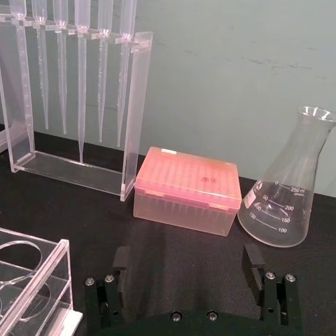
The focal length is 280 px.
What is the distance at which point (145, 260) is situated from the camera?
0.899 feet

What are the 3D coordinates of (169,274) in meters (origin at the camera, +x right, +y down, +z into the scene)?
(0.002, 0.103, 0.265)

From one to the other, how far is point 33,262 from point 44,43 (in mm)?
222

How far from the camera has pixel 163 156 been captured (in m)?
0.345

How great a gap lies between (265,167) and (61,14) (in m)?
0.634

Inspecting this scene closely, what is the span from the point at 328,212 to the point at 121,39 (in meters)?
0.357

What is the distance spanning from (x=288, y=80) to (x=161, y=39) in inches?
12.08

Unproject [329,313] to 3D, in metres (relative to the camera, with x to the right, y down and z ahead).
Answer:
(0.154, 0.138, 0.260)

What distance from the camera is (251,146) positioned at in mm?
738

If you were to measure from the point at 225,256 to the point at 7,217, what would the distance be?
23.5 centimetres

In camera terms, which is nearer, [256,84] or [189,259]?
[189,259]

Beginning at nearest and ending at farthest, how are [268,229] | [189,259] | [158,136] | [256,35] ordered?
[189,259], [268,229], [256,35], [158,136]

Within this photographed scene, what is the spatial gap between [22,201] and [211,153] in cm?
54.2

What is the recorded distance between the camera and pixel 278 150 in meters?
0.728

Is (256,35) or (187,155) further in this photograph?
(256,35)

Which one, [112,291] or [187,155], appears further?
[187,155]

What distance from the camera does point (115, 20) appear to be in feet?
2.051

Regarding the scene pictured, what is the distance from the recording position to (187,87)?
0.676 m

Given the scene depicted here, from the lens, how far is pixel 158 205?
1.012 ft

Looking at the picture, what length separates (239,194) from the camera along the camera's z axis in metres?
0.302

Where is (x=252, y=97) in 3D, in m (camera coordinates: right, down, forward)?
(0.203, -0.172, 0.665)

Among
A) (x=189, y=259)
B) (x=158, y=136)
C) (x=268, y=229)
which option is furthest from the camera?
(x=158, y=136)

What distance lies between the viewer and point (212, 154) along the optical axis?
2.518 feet
